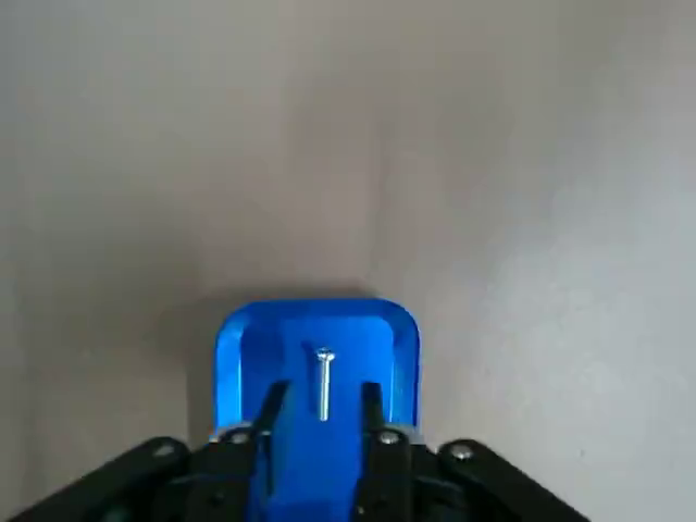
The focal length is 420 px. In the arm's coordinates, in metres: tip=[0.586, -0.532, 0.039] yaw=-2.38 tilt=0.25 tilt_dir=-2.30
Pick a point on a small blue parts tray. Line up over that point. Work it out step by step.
Small blue parts tray: at (314, 338)
Where the gripper would land: (318, 383)
Gap right in the picture ≈ 0.000 m
Gap up in the picture ≈ 0.018 m
Picture right, in the arm's axes = (cos(yaw), sin(yaw)) = (cos(-2.38), sin(-2.38)) = (-0.724, -0.690)
Picture up, in the arm's axes = (-sin(yaw), cos(yaw)) = (0.690, -0.724)
Move = gap right × picture right + gap up × picture up = 0.000 × (-0.724, -0.690) + 0.018 × (0.690, -0.724) = (0.012, -0.013) m
Goal = tip + move = (0.586, -0.532) + (0.012, -0.013) = (0.598, -0.545) m
Distance to move = √(0.012² + (-0.013)²) = 0.018 m
Lined up to begin with (within 0.02 m)? 0.018 < 0.02, so yes
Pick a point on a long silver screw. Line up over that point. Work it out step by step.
Long silver screw: at (323, 384)
Where the gripper would land: (318, 383)
Gap right in the picture ≈ 0.002 m
Gap up in the picture ≈ -0.001 m
Picture right, in the arm's axes = (cos(yaw), sin(yaw)) = (cos(-2.38), sin(-2.38)) = (-0.724, -0.690)
Picture up, in the arm's axes = (-sin(yaw), cos(yaw)) = (0.690, -0.724)
Move = gap right × picture right + gap up × picture up = 0.002 × (-0.724, -0.690) + (-0.001) × (0.690, -0.724) = (-0.002, -0.001) m
Goal = tip + move = (0.586, -0.532) + (-0.002, -0.001) = (0.584, -0.533) m
Distance to move = √((-0.002)² + (-0.001)²) = 0.002 m
Lined up to begin with (within 0.02 m)? 0.002 < 0.02, so yes
